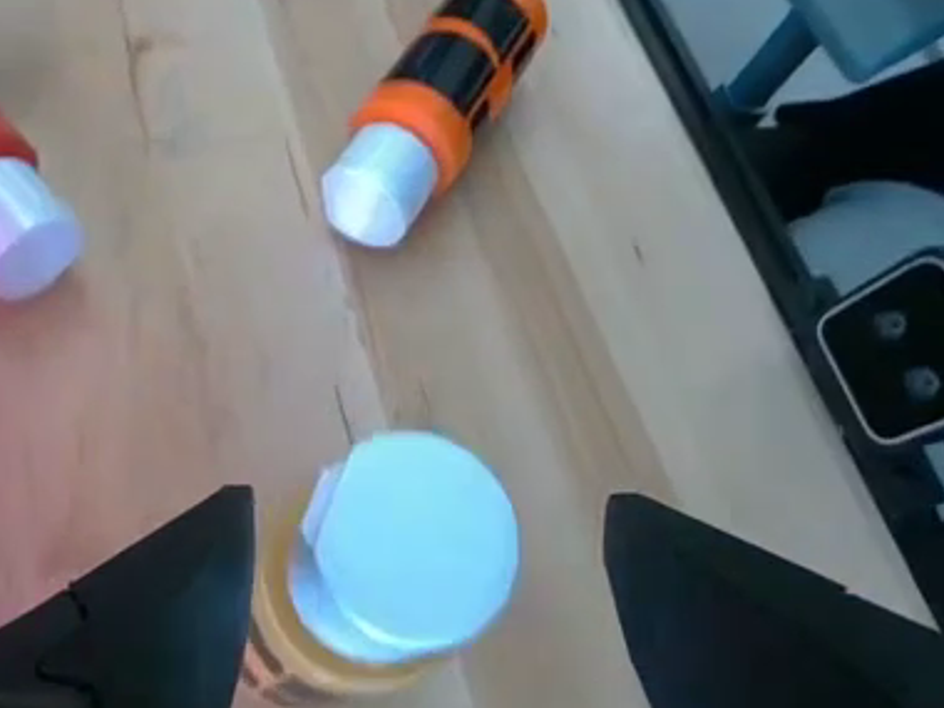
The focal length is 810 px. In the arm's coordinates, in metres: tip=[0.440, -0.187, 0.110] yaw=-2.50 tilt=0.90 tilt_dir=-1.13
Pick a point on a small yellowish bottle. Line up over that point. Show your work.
Small yellowish bottle: pixel (383, 585)
Where the gripper would land: (434, 522)
Error right in the image ≈ -0.010 m
Error up in the image ≈ -0.011 m
Image right, in the arm's axes = (cos(yaw), sin(yaw)) = (cos(-2.50), sin(-2.50)) = (-0.801, -0.598)
Image up, in the arm's axes = (-sin(yaw), cos(yaw)) = (0.598, -0.801)
Move = error right × image right + error up × image up = -0.010 × (-0.801, -0.598) + (-0.011) × (0.598, -0.801) = (0.001, 0.015) m
Goal = tip + move = (0.440, -0.187) + (0.001, 0.015) = (0.441, -0.172) m
Distance to move = √(0.001² + 0.015²) = 0.015 m
Already lined up (within 0.02 m)? 0.015 < 0.02, so yes
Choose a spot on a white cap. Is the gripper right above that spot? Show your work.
White cap: pixel (8, 227)
Where the gripper would land: (434, 522)
Error right in the image ≈ -0.079 m
Error up in the image ≈ 0.083 m
Image right, in the arm's axes = (cos(yaw), sin(yaw)) = (cos(-2.50), sin(-2.50)) = (-0.801, -0.598)
Image up, in the arm's axes = (-sin(yaw), cos(yaw)) = (0.598, -0.801)
Move = error right × image right + error up × image up = -0.079 × (-0.801, -0.598) + 0.083 × (0.598, -0.801) = (0.113, -0.019) m
Goal = tip + move = (0.440, -0.187) + (0.113, -0.019) = (0.553, -0.206) m
Distance to move = √(0.113² + (-0.019)²) = 0.115 m
Lined up (within 0.02 m)? 0.115 ≥ 0.02, so no
